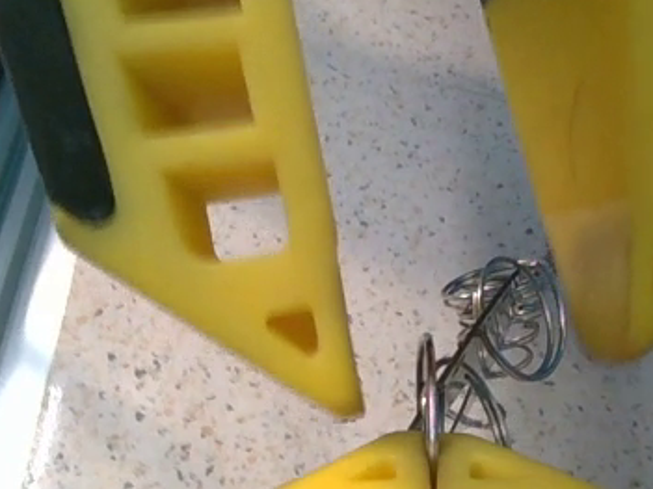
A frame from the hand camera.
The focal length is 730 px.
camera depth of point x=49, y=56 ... 67 mm
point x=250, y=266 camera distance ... 75 mm
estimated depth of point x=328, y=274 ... 76 mm
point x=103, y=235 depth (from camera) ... 73 mm
